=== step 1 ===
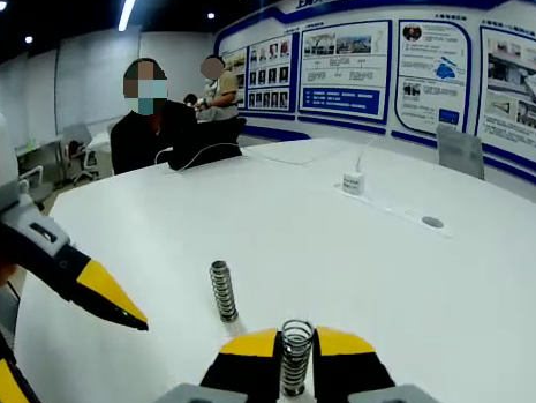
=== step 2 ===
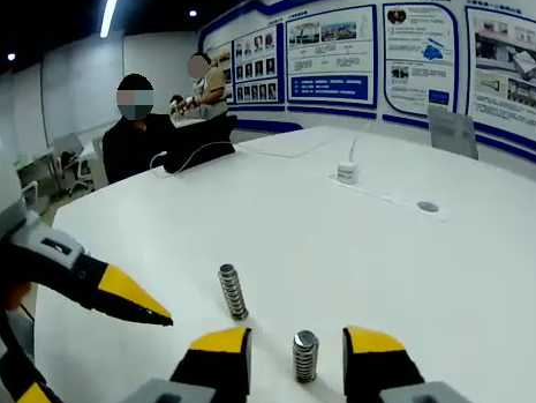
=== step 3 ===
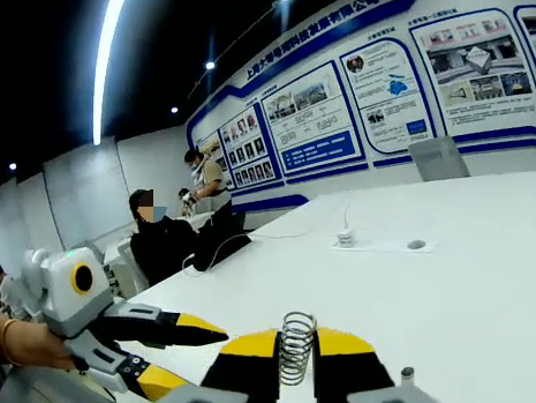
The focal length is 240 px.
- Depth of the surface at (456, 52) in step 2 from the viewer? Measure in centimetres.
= 119.0
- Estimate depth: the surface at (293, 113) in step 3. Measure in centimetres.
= 272.4
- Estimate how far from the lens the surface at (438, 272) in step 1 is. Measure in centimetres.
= 22.5
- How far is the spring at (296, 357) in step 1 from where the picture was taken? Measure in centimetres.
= 10.4
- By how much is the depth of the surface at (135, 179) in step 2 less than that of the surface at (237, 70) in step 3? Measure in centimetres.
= 252.0
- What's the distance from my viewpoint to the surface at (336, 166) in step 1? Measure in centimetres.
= 64.2
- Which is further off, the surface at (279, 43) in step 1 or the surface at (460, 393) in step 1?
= surface at (279, 43) in step 1
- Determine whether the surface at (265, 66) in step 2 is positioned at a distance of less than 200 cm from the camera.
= No.
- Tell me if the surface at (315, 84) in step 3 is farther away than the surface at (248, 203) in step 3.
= No.
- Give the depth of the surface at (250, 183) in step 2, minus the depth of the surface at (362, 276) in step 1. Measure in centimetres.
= 27.0
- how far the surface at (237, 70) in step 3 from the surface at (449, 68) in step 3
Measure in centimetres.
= 273.2
